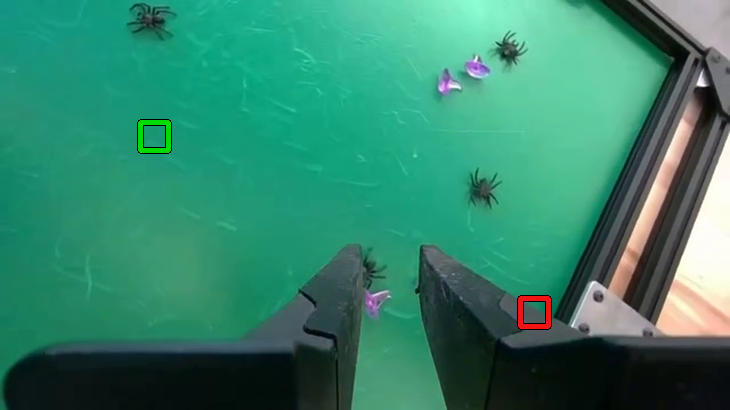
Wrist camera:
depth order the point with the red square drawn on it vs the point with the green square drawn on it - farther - the point with the green square drawn on it
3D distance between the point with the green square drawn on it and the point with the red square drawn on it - 28 cm
